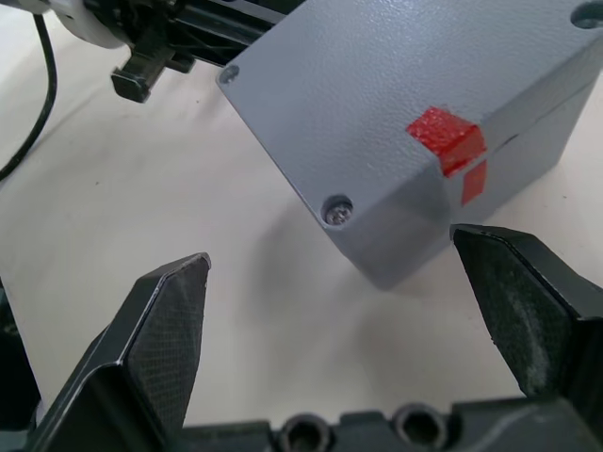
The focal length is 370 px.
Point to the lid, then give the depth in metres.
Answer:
(377, 85), 0.090 metres

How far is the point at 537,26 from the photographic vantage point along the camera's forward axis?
0.261 feet

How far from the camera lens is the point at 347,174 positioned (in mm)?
84

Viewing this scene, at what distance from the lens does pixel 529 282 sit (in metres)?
0.069

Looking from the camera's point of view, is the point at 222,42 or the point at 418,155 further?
the point at 222,42

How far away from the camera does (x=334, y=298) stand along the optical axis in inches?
5.25

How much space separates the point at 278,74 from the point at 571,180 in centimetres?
10.7

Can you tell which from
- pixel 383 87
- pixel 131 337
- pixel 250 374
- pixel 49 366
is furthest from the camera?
pixel 49 366

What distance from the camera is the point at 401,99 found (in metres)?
0.086

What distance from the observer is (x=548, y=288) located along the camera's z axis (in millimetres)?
65

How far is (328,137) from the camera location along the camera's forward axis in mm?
89

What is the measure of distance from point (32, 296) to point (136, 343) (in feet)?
0.525

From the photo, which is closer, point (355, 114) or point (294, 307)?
point (355, 114)

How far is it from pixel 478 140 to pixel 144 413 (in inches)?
3.41

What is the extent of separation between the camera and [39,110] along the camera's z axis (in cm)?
24.4

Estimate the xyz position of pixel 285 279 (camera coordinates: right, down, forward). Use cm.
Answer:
(-0.6, 2.1, 14.3)

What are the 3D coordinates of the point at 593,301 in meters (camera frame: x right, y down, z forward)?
(0.049, 0.013, 0.061)
